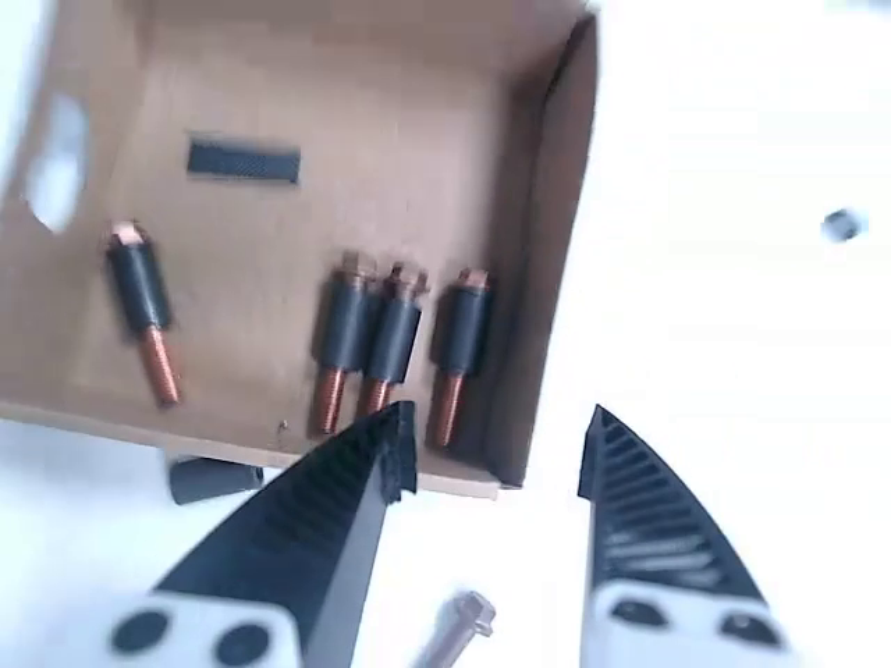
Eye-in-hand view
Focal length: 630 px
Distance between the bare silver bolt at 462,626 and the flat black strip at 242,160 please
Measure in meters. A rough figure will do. 0.22
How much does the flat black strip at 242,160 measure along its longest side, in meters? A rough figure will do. 0.05
